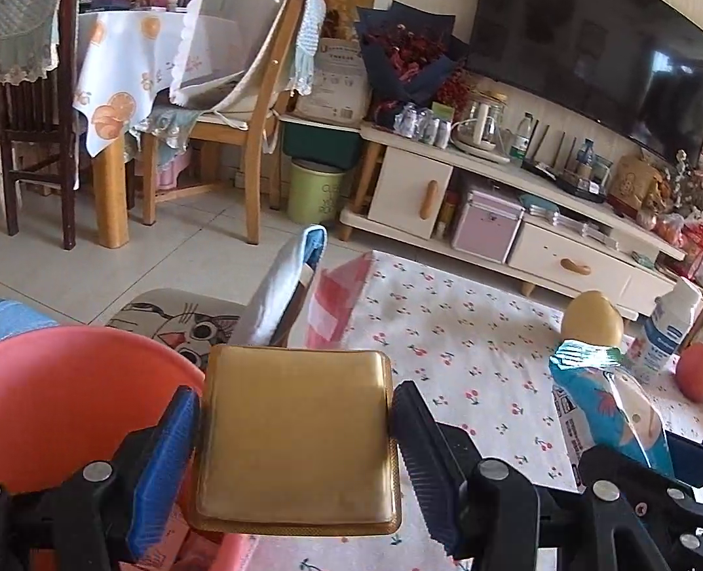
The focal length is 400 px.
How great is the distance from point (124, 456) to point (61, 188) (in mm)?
1313

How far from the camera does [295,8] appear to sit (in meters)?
0.955

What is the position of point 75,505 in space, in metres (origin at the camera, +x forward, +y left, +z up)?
(0.054, 0.050, -0.042)

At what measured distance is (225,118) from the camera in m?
1.144

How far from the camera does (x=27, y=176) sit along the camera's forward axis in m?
1.026

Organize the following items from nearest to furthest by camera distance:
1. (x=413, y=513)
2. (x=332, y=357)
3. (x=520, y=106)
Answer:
(x=332, y=357)
(x=413, y=513)
(x=520, y=106)

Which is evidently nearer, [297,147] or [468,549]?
[468,549]

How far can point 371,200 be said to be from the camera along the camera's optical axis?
4.717 ft

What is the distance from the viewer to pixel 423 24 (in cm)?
128.1

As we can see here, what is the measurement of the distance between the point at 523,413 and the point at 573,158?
1.556 metres

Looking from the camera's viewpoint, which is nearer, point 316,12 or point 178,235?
point 316,12

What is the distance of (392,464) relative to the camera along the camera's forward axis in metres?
0.107

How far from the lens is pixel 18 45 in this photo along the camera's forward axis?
2.179ft

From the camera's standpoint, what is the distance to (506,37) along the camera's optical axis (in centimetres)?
126.2

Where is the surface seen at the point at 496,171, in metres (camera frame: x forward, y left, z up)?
(1.299, -0.511, 0.390)

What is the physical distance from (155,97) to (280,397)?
1272 millimetres

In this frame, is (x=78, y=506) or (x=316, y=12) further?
(x=316, y=12)

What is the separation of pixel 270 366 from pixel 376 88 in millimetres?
1434

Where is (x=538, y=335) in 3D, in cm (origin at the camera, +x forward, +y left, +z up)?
(43.6, -22.3, -5.7)

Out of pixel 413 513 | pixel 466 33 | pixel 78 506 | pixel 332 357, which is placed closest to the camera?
pixel 78 506

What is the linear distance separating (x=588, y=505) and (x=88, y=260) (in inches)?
53.16

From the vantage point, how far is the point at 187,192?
156.7 cm

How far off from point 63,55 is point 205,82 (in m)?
0.447
